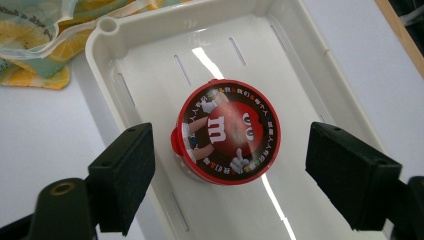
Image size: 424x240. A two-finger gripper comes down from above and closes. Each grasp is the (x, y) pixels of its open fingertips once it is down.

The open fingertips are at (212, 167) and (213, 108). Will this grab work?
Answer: No

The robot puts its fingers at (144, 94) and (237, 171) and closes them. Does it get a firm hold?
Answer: No

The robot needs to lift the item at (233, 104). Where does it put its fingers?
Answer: [[188, 85], [249, 191]]

